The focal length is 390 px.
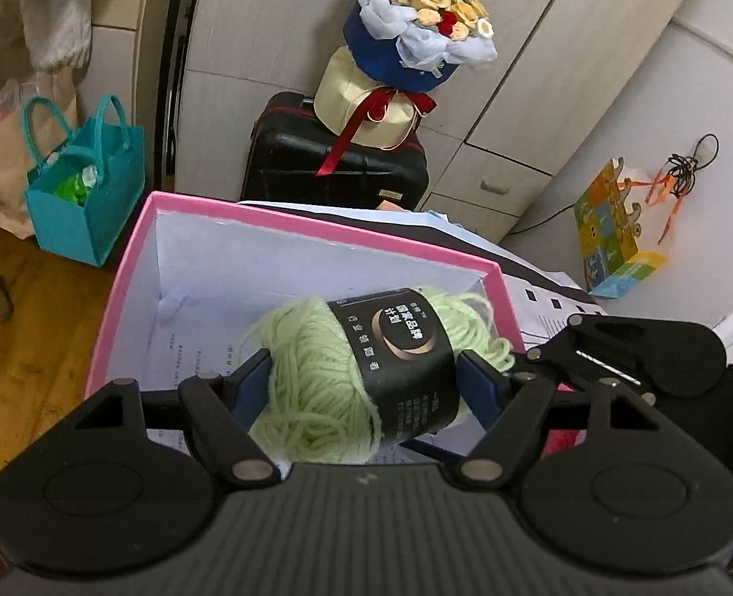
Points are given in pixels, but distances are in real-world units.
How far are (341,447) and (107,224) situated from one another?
2.647 ft

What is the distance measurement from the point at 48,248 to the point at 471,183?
1.107 m

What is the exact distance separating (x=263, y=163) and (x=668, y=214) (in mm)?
855

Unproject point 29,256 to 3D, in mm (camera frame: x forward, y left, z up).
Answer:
(797, 961, 93)

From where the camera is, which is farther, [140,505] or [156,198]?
[156,198]

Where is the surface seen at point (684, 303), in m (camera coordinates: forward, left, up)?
(0.609, -0.658, -0.028)

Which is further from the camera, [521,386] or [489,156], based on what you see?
[489,156]

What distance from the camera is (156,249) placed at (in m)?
0.192

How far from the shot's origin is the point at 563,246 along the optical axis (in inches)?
39.85

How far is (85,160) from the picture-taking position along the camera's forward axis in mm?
656

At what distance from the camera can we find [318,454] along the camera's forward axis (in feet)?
0.433

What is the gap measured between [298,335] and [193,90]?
0.836 metres

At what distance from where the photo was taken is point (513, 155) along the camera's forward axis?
0.974 m

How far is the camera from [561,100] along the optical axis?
0.820m

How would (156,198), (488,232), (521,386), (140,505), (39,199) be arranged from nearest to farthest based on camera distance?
(140,505) < (521,386) < (156,198) < (39,199) < (488,232)

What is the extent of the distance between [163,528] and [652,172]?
1045 millimetres

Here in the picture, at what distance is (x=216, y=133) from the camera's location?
829 mm

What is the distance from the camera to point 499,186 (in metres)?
1.070

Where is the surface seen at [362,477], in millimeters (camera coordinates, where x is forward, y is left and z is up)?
(59, 1, -30)

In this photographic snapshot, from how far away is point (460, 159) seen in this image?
97.9 centimetres

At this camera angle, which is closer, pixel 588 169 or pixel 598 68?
pixel 598 68

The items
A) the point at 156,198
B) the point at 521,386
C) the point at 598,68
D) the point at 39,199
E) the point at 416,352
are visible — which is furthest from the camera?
the point at 598,68

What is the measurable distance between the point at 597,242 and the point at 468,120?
0.431 m
